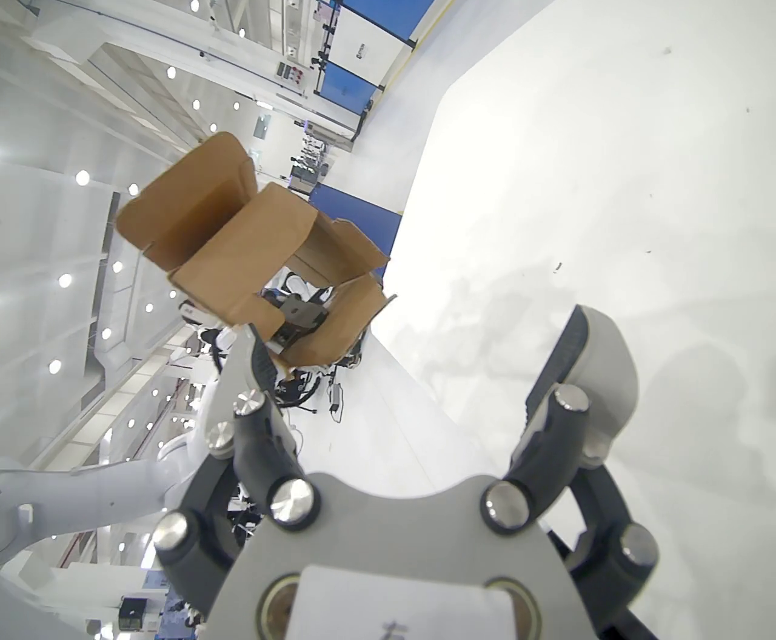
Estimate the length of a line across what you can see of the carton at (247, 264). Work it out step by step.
True span ≈ 8.2 cm
Endpoints: (213, 312), (297, 196)
Span in the image = sqrt((297 - 213)^2 + (312 - 196)^2) = 143 px
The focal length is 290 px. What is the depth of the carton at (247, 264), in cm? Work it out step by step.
Distance from the camera = focal length * true span / span in the image = 290 * 8.2 / 143 = 16.6 cm
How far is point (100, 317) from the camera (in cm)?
477.8
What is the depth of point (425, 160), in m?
0.676
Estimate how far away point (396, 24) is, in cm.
362.7
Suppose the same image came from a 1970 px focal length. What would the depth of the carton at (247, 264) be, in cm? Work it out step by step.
Distance from the camera = focal length * true span / span in the image = 1970 * 8.2 / 143 = 113.0 cm
